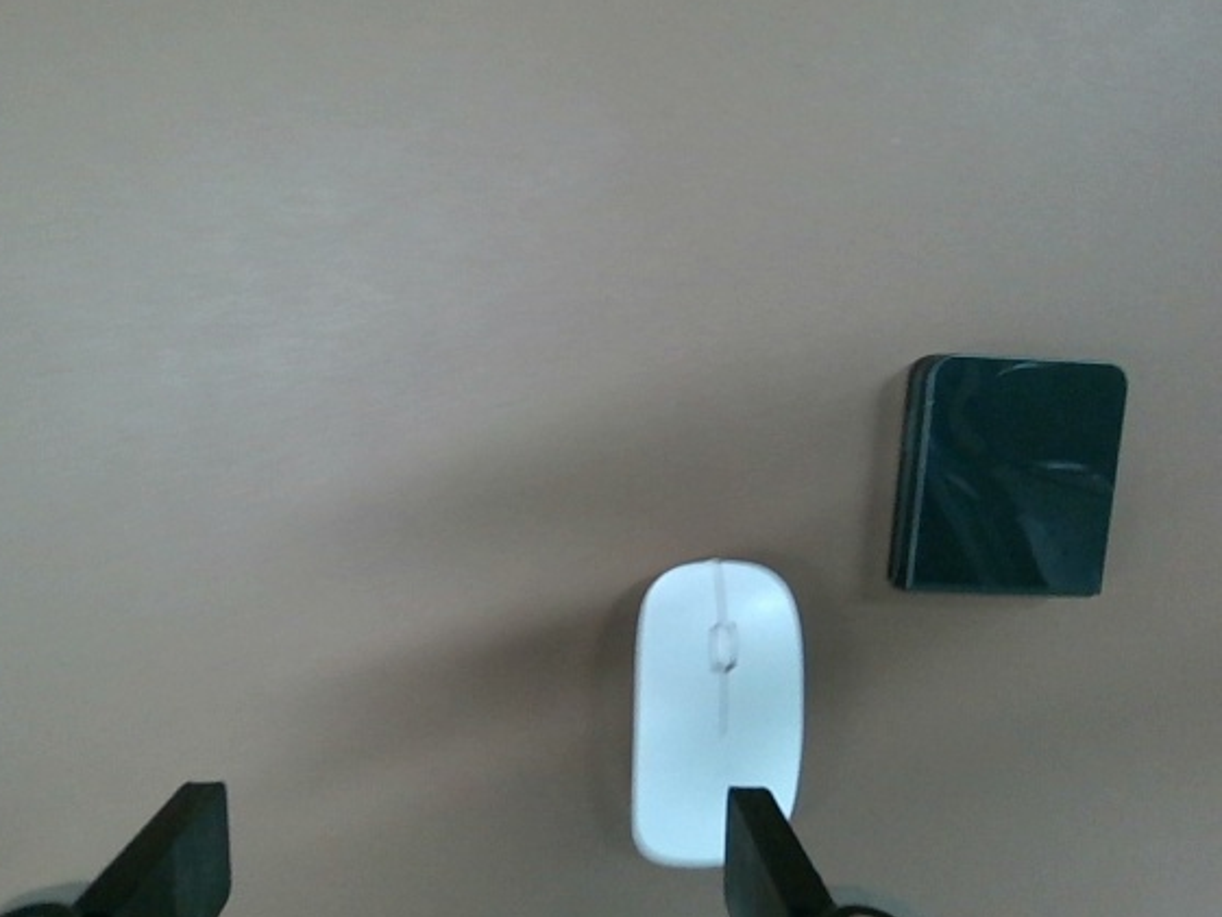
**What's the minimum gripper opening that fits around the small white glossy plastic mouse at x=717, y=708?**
Around 6.0 centimetres

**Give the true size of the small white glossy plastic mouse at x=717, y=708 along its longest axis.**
Around 11.0 centimetres

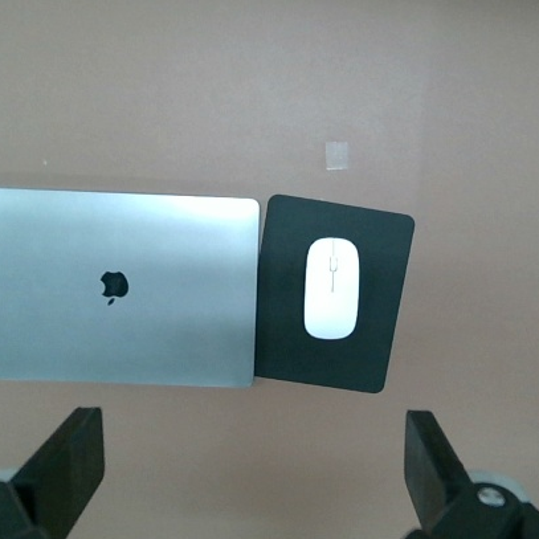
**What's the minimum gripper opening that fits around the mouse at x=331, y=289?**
Around 5.8 centimetres

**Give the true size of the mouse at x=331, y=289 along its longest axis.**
Around 11.1 centimetres

